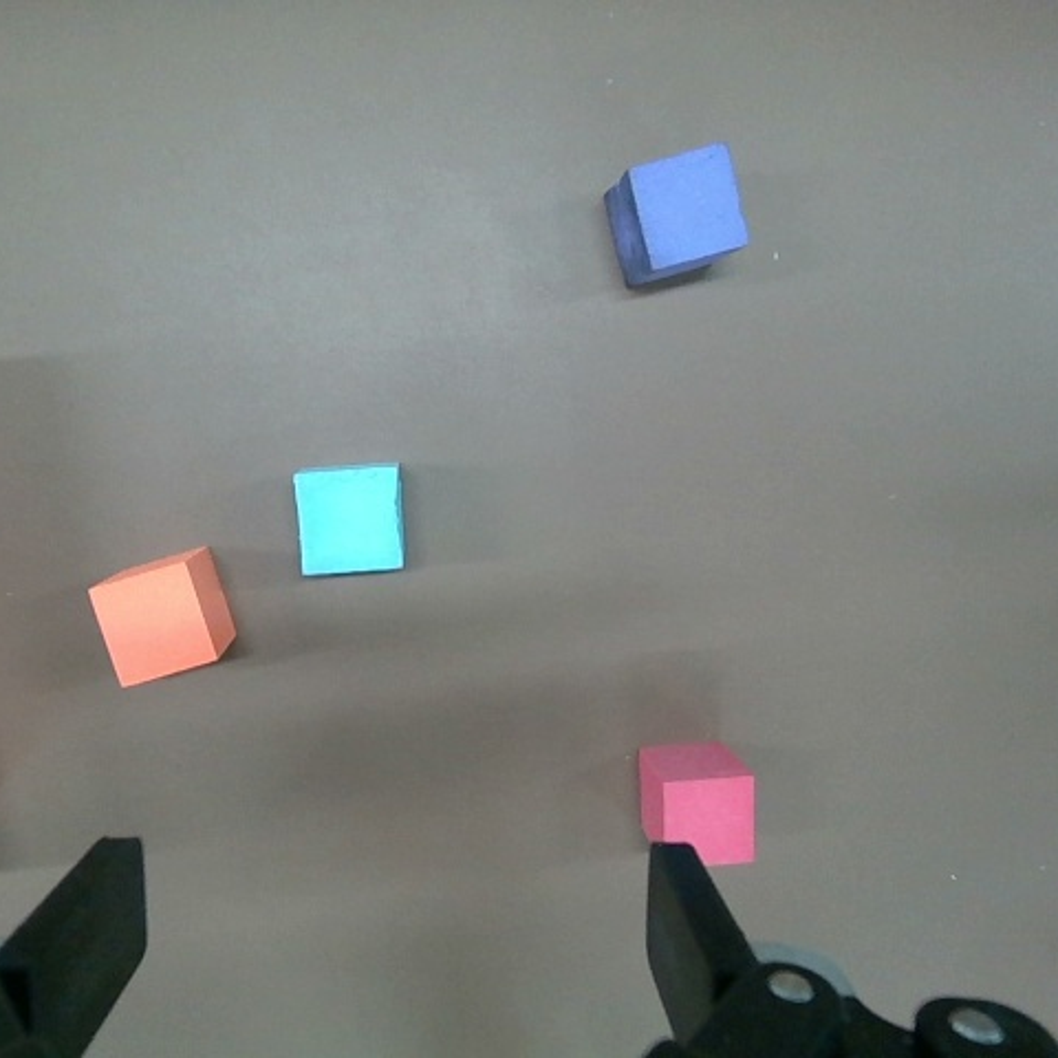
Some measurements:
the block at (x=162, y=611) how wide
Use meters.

That'd be about 0.076 meters.

